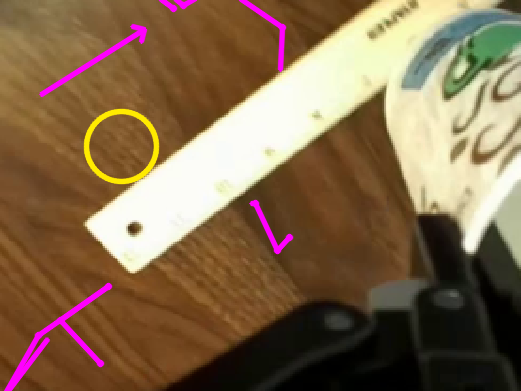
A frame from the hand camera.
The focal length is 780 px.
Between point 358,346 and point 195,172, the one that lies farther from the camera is point 195,172.
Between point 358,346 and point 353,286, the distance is 25.3 centimeters.
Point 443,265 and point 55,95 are 22.6 centimeters apart.
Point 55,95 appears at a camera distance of 32.8 centimeters.
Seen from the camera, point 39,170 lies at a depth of 33.8 centimeters.
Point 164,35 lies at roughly 32.3 centimeters from the camera.
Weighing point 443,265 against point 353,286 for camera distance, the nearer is point 443,265.
